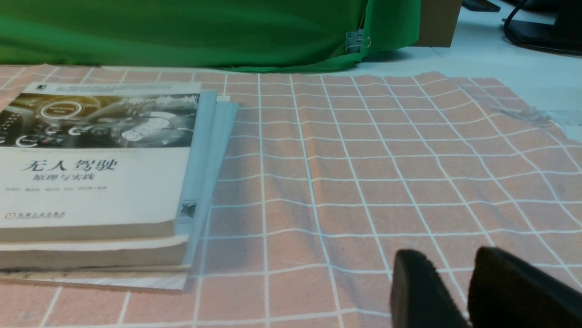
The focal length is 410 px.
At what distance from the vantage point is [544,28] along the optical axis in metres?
0.720

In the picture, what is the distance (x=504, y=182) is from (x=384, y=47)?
28.1cm

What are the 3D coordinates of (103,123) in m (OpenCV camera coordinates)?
(-0.168, -0.041, 0.355)

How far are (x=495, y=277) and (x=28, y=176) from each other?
1.009 feet

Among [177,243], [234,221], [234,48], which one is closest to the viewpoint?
[177,243]

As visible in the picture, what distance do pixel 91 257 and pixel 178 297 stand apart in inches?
2.24

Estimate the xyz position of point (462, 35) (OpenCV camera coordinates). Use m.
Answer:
(0.285, -0.238, 0.725)

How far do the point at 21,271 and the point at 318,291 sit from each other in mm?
188

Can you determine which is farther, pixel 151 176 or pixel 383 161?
pixel 383 161

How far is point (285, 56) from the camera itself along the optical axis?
563 mm

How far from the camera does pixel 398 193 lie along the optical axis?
35.2 cm

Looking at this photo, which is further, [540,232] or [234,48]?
[234,48]

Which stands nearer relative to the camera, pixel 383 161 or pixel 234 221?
pixel 234 221

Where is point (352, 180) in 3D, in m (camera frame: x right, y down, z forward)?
(0.047, 0.008, 0.366)

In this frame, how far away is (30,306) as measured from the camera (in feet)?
0.807

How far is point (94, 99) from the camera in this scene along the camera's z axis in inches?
15.50

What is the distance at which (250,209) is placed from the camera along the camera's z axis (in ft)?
1.059

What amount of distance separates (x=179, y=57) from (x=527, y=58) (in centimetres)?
51.7

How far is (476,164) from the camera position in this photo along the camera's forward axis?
0.391 meters

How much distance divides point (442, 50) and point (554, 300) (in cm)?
64.1

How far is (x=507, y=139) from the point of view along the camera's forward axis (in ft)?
1.398

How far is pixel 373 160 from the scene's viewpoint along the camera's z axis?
394mm

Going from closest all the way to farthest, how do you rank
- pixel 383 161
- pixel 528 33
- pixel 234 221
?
1. pixel 234 221
2. pixel 383 161
3. pixel 528 33
